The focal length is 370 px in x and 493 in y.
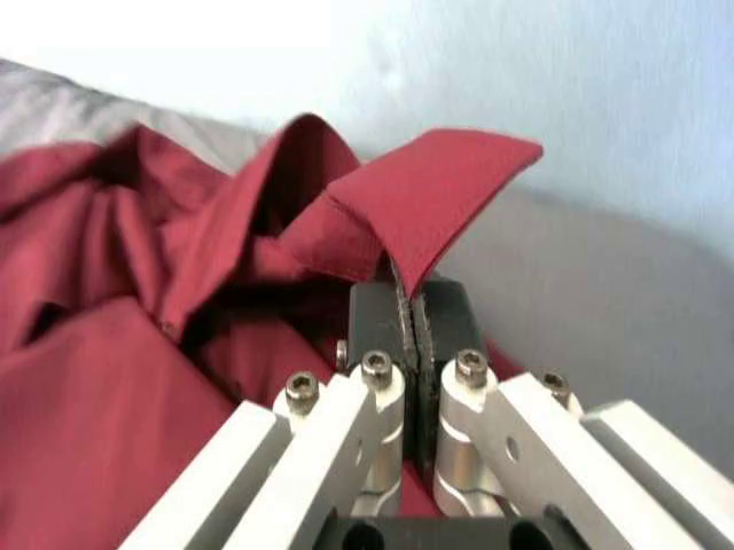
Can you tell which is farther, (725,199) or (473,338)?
(725,199)

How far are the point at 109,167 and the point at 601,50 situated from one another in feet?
1.34

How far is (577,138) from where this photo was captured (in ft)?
1.09

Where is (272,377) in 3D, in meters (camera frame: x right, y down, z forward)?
(-0.056, 0.046, 0.230)

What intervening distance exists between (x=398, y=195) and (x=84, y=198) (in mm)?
270

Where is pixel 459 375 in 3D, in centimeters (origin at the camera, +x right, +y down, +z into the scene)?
(2.4, 1.8, 9.2)

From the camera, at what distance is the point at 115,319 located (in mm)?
241

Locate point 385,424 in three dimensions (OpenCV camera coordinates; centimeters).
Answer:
(0.6, 2.7, 9.1)

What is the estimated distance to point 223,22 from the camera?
1.505 ft

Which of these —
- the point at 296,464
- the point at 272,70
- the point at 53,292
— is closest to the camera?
the point at 296,464

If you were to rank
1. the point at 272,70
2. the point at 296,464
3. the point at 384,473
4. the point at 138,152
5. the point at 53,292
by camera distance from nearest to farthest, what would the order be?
the point at 296,464 < the point at 384,473 < the point at 53,292 < the point at 138,152 < the point at 272,70

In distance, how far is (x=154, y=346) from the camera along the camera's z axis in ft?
0.76

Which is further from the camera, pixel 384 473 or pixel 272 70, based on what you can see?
pixel 272 70

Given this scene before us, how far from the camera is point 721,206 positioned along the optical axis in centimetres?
30.3

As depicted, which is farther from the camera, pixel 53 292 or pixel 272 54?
pixel 272 54

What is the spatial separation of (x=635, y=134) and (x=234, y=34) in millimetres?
438

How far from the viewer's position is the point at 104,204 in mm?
280

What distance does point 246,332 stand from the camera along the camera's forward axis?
24.1 centimetres

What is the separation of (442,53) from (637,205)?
0.682ft

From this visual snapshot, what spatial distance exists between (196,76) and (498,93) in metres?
0.42

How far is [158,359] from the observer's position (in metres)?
0.23

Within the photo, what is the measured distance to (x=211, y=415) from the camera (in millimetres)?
213
